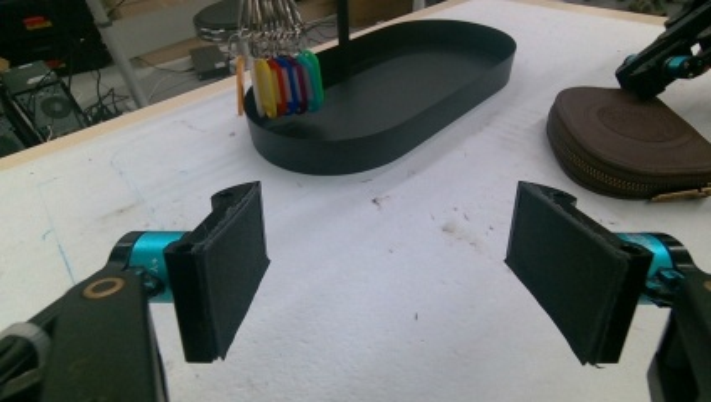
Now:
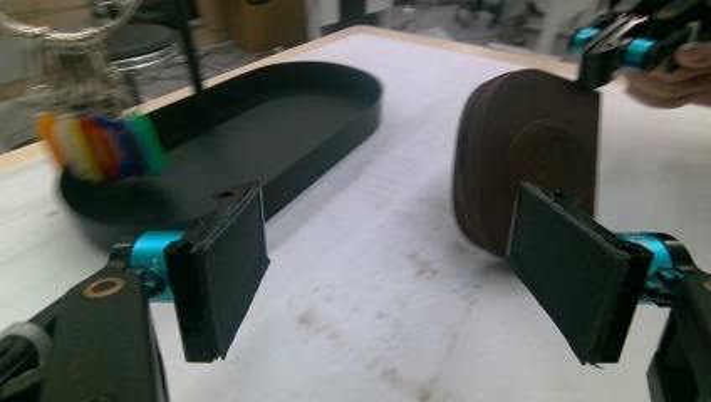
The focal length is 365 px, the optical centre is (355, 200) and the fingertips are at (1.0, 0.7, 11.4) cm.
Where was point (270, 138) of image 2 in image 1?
[403, 87]
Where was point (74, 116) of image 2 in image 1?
[261, 55]
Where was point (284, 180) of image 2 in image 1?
[416, 122]
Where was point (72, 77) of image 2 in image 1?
[266, 21]
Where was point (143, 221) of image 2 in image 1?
[309, 144]
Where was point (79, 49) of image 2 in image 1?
out of view
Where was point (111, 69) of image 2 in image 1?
[293, 15]
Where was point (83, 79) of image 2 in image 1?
[273, 23]
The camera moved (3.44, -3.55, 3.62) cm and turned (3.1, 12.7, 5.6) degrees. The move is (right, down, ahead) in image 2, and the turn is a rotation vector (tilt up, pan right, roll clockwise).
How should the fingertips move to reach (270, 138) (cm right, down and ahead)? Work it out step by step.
Same point in image 1: (403, 87)
Lens distortion: small
With the camera's turn undone = (403, 87) rotated by (-3.1, -12.7, -5.6) degrees = (312, 108)
Shift in x = 312 − 270 = 42 px
Pixels from centre = 312 − 355 = -43 px
Depth = (focal length × move right − pixels from centre × move ahead) ÷ shift = (365 × 3.44 − (-43) × 3.62) ÷ 42 = (1255.6 − (-155.66)) ÷ 42 = 1411.26 ÷ 42 = 33.6 cm
Right of the camera = (x − centre x) × depth ÷ focal length = (270 − 355) × 33.6 ÷ 365 = -7.8 cm
Down from the camera = (y − centre y) × depth ÷ focal length = (138 − 200) × 33.6 ÷ 365 = -5.7 cm
From the fingertips = (right, down, depth) − fingertips = (-7.8, -5.7, 33.6) − (1.0, 0.7, 11.4) = (-8.8, -6.4, 22.2) cm
If I closed now, would that point be between the fingertips? no
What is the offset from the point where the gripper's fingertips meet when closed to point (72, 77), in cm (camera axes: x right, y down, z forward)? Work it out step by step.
Same point in image 1: (266, 21)
Lens distortion: small
With the camera's turn undone = (266, 21) rotated by (-3.1, -12.7, -5.6) degrees = (160, 44)
Shift in x = 160 − 72 = 88 px
Pixels from centre = 160 − 355 = -195 px
Depth = (focal length × move right − pixels from centre × move ahead) ÷ shift = (365 × 3.44 − (-195) × 3.62) ÷ 88 = (1255.6 − (-705.9)) ÷ 88 = 1961.5 ÷ 88 = 22.3 cm
Right of the camera ≈ -17.5 cm
Down from the camera ≈ -7.7 cm
From the fingertips = (right, down, depth) − fingertips = (-17.5, -7.7, 22.3) − (1.0, 0.7, 11.4) = (-18.5, -8.4, 10.9) cm
If I closed now, would that point be between the fingertips? no
